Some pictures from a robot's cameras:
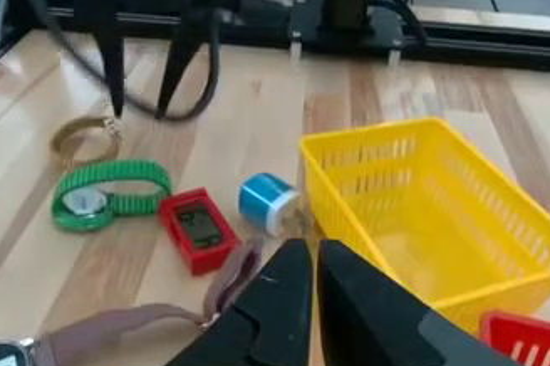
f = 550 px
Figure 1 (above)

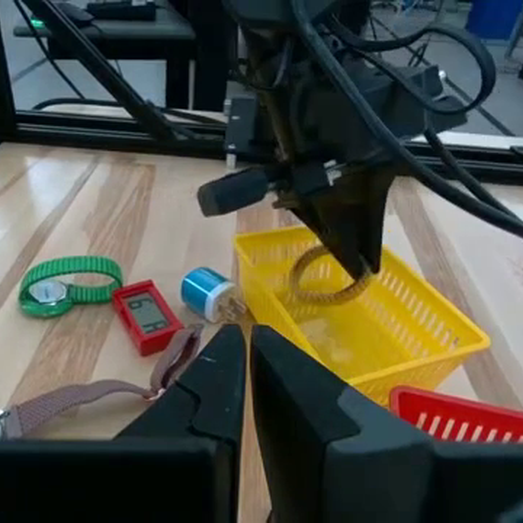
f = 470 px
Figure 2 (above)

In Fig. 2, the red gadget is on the left.
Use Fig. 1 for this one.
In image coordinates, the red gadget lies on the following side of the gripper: left.
